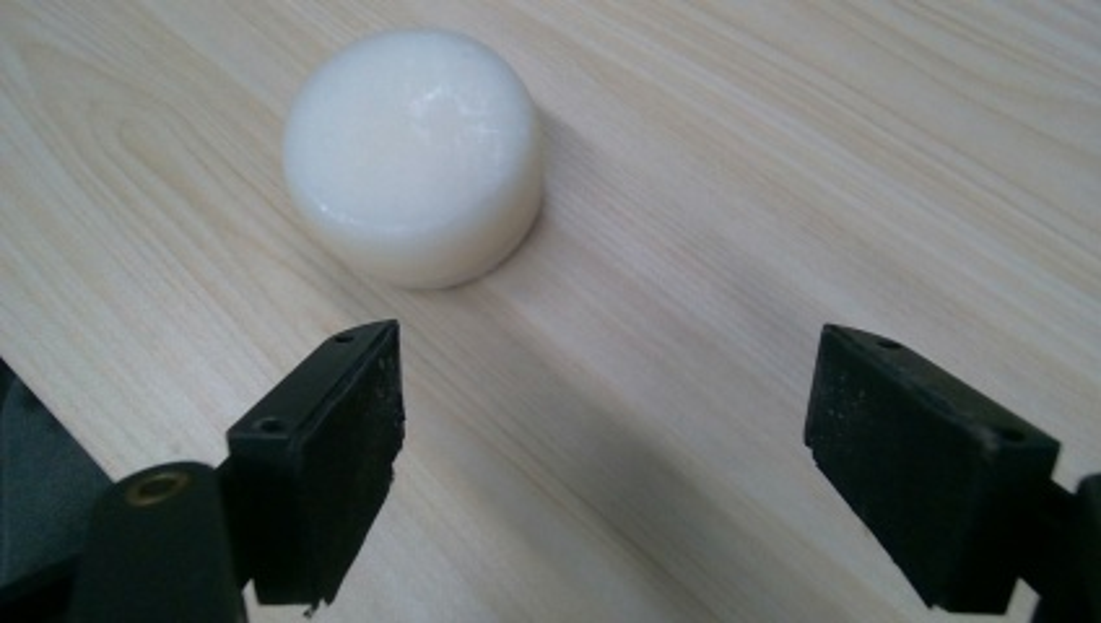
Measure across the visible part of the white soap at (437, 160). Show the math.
Actual span ~ 6.4 cm
Edge pixels: (284, 160), (544, 160)
Apparent span = 544 - 284 = 260 px
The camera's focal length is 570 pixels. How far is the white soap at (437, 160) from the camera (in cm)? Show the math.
Depth = focal length * actual span / apparent span = 570 * 6.4 / 260 = 14.0 cm
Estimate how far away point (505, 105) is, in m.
0.140
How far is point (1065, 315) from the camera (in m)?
0.154
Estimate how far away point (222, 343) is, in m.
0.162
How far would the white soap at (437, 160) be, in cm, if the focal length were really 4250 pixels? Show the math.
Depth = focal length * actual span / apparent span = 4250 * 6.4 / 260 = 104.6 cm
